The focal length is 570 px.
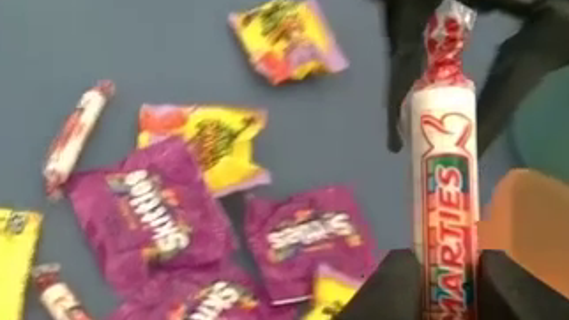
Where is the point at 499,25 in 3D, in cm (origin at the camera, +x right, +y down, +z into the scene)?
(22.1, -13.9, 56.4)

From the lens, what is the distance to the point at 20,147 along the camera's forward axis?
0.356 m

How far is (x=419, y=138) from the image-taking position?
0.333 ft

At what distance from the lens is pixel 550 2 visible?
221 millimetres

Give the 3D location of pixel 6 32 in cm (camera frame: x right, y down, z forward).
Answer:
(-17.1, -8.0, 40.3)

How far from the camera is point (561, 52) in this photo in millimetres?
213

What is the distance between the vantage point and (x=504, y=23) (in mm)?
570

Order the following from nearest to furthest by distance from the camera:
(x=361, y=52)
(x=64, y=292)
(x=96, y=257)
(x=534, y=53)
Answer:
1. (x=534, y=53)
2. (x=64, y=292)
3. (x=96, y=257)
4. (x=361, y=52)

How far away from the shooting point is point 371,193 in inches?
15.60

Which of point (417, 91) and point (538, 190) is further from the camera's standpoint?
point (538, 190)

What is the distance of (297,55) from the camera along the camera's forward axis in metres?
0.436

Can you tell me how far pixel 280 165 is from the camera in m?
0.392

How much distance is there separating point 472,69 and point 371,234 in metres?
0.222

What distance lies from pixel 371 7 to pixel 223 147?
0.781 ft

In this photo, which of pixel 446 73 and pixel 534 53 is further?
pixel 534 53

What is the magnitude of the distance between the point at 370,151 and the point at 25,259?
225 millimetres

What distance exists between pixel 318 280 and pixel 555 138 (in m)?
0.212
